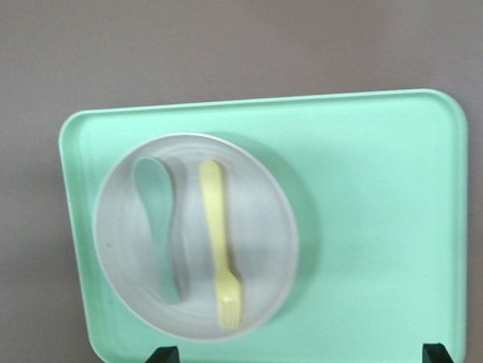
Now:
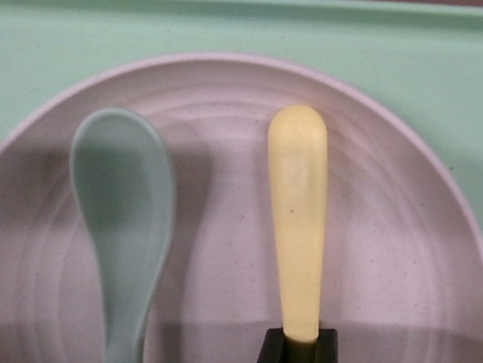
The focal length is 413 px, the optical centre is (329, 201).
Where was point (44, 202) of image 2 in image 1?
[124, 191]
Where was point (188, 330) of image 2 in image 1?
[185, 239]
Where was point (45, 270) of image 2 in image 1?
[128, 218]
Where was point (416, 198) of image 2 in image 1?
[269, 176]
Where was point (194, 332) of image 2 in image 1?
[187, 240]
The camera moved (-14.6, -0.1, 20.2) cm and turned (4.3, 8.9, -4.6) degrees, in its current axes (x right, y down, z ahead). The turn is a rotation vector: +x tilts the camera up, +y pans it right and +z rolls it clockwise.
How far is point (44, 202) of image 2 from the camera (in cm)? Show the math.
Match in image 1: (124, 191)
Lens distortion: small
Corrected for the turn = (124, 191) rotated by (-4.3, -8.9, 4.6) degrees = (37, 202)
Parallax in x = 37 - 44 = -7 px, too small to triangulate
Estimated depth: about 15.3 cm
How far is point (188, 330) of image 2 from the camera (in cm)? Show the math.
Match in image 1: (185, 239)
Lens distortion: small
Corrected for the turn = (185, 239) rotated by (-4.3, -8.9, 4.6) degrees = (102, 259)
Parallax in x = 102 - 188 = -86 px
Pixels from centre = 102 - 329 = -227 px
Depth = (focal length * move right - pixels from centre * move ahead) / parallax = (413 * (-14.6) - (-227) * 20.2) / (-86) = (-6029.8 - (-4585.4)) / (-86) = -1444.4 / (-86) = 16.8 cm
